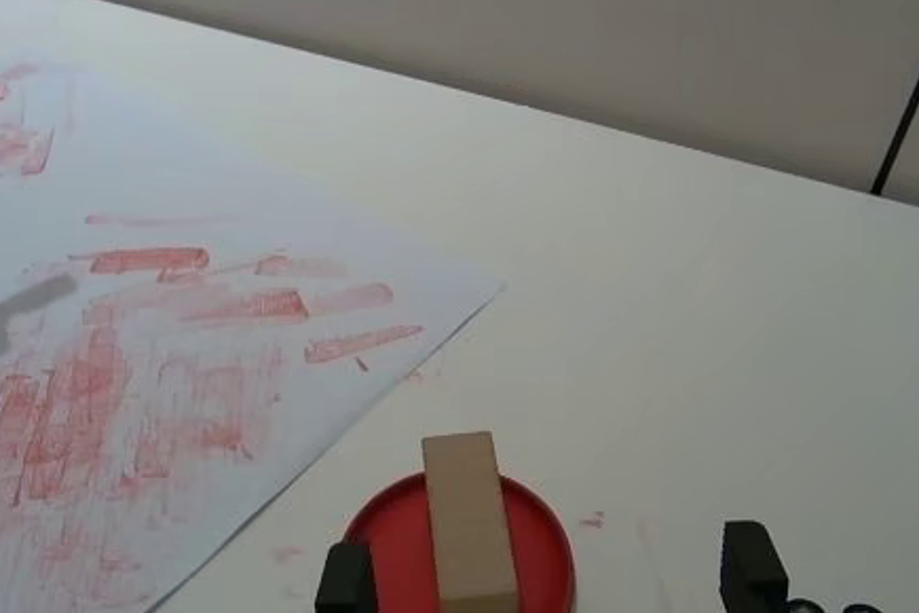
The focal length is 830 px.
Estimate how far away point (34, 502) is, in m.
0.233
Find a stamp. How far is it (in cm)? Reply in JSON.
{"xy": [470, 540], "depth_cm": 20.1}
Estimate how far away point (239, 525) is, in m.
0.235
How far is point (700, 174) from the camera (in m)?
0.389
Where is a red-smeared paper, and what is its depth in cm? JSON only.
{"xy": [66, 366], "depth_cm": 26.9}
